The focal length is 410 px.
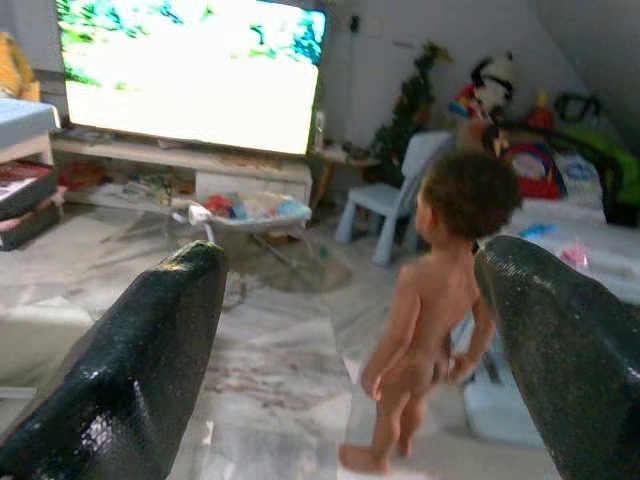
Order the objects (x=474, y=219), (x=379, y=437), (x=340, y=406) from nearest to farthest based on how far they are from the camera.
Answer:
(x=474, y=219)
(x=379, y=437)
(x=340, y=406)

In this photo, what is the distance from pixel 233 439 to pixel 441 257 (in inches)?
26.34

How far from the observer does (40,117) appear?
0.75 m

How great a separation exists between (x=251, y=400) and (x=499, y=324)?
1102 millimetres

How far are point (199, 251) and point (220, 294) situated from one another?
0.02m

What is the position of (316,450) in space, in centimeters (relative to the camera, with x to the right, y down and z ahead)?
(-0.5, 52.8, 98.3)

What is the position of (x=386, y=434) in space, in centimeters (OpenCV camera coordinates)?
(15.0, 44.7, 89.9)

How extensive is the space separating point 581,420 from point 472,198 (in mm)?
652

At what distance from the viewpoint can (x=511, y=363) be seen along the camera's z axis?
0.298 ft

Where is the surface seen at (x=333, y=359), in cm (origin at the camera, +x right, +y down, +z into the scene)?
(4.6, 39.1, 125.4)

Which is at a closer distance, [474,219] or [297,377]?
[474,219]

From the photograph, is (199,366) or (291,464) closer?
(199,366)

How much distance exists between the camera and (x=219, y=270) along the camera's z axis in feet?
0.31

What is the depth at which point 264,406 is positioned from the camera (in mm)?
1071

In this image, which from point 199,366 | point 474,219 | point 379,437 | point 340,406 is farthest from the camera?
point 340,406

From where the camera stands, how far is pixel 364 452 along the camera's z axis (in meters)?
0.96

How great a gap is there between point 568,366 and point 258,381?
3.807 feet

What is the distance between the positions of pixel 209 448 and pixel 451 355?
59.7 cm

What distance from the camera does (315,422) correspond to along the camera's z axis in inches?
41.32

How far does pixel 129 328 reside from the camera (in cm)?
6.2

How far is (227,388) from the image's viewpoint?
110.7 cm

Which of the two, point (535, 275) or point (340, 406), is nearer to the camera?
point (535, 275)

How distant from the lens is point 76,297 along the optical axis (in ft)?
4.42
